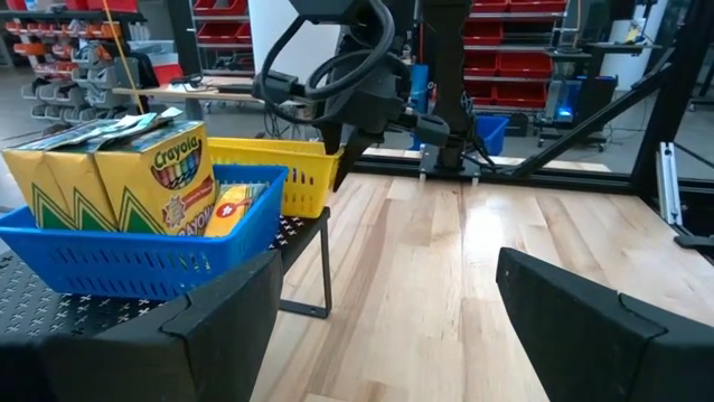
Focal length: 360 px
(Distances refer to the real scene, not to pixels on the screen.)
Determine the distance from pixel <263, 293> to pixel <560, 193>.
29.0 in

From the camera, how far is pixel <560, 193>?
27.4 in

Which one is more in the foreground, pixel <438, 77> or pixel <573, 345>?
Pixel <573, 345>

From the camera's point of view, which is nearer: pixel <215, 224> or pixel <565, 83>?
Pixel <215, 224>

